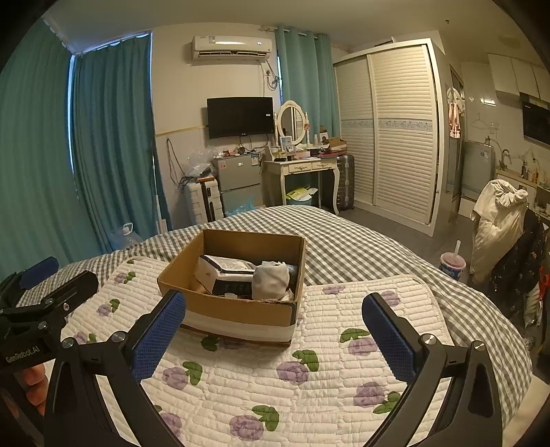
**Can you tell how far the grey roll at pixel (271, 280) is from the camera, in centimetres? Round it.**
The distance from the camera to the grey roll at pixel (271, 280) is 33 cm.

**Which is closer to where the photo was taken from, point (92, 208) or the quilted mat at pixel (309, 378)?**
The nearer to the camera, of point (92, 208) and the quilted mat at pixel (309, 378), is the quilted mat at pixel (309, 378).

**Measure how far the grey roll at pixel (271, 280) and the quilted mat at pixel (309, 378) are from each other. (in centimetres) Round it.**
As the crow flies, the grey roll at pixel (271, 280) to the quilted mat at pixel (309, 378) is 17 cm.

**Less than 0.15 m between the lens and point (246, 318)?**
No.

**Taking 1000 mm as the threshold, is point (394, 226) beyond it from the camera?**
Yes.

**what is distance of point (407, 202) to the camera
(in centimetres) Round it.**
The estimated depth of point (407, 202) from the camera is 197 cm.

